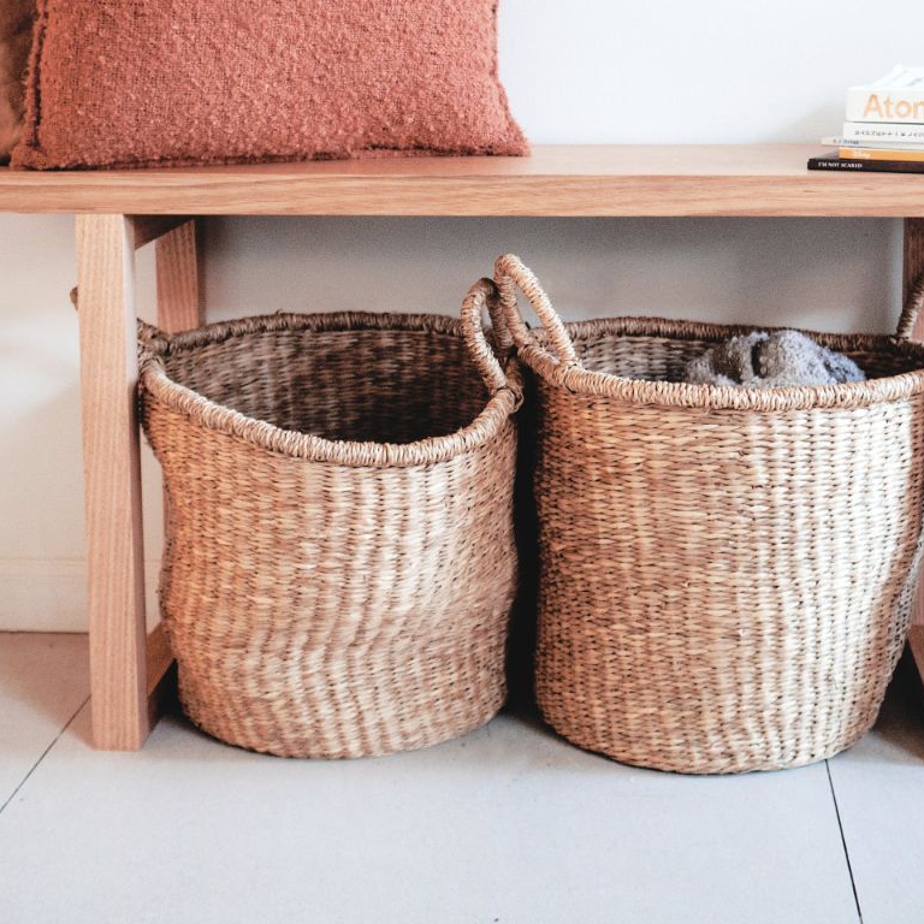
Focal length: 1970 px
The tasmanian oak bench at x=540, y=195 lies at a distance from the woven seagrass basket at x=721, y=537 of about 0.9 ft.
Measured from the camera, the woven seagrass basket at x=721, y=537 is 4.5 ft away.
